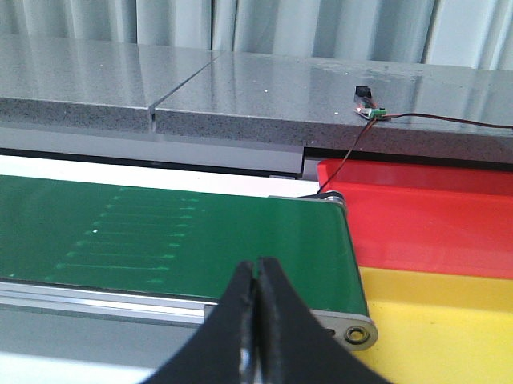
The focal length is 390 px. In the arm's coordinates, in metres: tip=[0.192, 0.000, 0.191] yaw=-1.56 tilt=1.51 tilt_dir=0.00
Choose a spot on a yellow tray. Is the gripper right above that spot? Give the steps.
Yellow tray: at (444, 324)
Spot straight below the gripper: below the image
Offset right in the image ≈ 0.166 m
Offset up in the image ≈ 0.173 m
Image right, in the arm's axes = (cos(yaw), sin(yaw)) = (cos(-1.56), sin(-1.56)) = (0.011, -1.000)
Image up, in the arm's axes = (-sin(yaw), cos(yaw)) = (1.000, 0.011)
Move = offset right × image right + offset up × image up = 0.166 × (0.011, -1.000) + 0.173 × (1.000, 0.011) = (0.175, -0.164) m
Goal = tip + move = (0.192, 0.000) + (0.175, -0.164) = (0.367, -0.164) m
Length of the move = √(0.175² + (-0.164)²) = 0.240 m
Lined up (within 0.02 m)? 0.240 ≥ 0.02, so no
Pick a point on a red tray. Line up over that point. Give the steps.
Red tray: at (419, 218)
Spot straight below the gripper: below the image
Offset right in the image ≈ 0.213 m
Offset up in the image ≈ 0.358 m
Image right, in the arm's axes = (cos(yaw), sin(yaw)) = (cos(-1.56), sin(-1.56)) = (0.011, -1.000)
Image up, in the arm's axes = (-sin(yaw), cos(yaw)) = (1.000, 0.011)
Move = offset right × image right + offset up × image up = 0.213 × (0.011, -1.000) + 0.358 × (1.000, 0.011) = (0.360, -0.209) m
Goal = tip + move = (0.192, 0.000) + (0.360, -0.209) = (0.552, -0.209) m
Length of the move = √(0.360² + (-0.209)²) = 0.416 m
Already lined up (within 0.02 m)? 0.416 ≥ 0.02, so no
